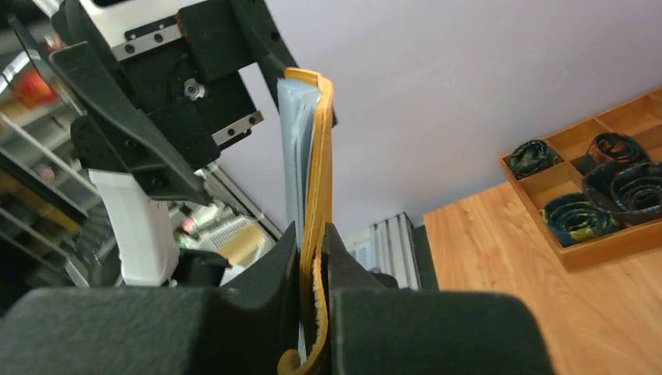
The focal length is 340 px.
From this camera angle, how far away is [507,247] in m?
0.565

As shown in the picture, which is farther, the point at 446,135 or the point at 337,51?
the point at 446,135

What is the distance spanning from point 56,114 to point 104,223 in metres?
4.113

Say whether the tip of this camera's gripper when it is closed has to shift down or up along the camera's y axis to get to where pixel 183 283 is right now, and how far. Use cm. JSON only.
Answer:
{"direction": "down", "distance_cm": 11.3}

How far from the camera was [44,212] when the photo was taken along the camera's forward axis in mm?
3827

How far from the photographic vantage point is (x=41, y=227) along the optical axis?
3.813 meters

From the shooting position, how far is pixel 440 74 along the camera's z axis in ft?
1.972

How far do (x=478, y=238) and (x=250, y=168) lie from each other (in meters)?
0.484

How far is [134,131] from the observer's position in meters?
0.184

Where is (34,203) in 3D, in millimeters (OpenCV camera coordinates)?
(-3334, 205, 3778)

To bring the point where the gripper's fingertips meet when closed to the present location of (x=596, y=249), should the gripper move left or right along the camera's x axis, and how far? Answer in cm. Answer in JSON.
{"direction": "right", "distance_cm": 37.4}

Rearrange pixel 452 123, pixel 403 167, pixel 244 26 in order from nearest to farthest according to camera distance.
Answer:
1. pixel 244 26
2. pixel 452 123
3. pixel 403 167

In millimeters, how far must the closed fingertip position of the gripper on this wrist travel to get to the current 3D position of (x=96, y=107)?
142

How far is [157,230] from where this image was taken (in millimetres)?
396

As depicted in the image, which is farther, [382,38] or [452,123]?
[452,123]

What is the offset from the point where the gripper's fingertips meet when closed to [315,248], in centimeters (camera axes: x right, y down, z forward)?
(0.2, -0.1, -4.9)

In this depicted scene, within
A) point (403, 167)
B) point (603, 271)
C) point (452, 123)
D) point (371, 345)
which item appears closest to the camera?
point (371, 345)

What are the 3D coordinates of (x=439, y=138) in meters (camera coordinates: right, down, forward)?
(0.224, -0.094, 0.675)

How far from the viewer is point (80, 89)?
0.183 metres

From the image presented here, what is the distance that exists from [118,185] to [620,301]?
1.998ft

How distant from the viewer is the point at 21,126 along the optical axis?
3377 millimetres

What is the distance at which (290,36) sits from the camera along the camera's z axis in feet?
1.905

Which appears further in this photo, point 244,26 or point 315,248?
point 244,26

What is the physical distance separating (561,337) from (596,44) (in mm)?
471

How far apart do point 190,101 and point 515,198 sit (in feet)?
1.970

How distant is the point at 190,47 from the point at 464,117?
0.546 metres

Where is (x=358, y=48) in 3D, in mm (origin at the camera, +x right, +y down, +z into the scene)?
(54, -239, 585)
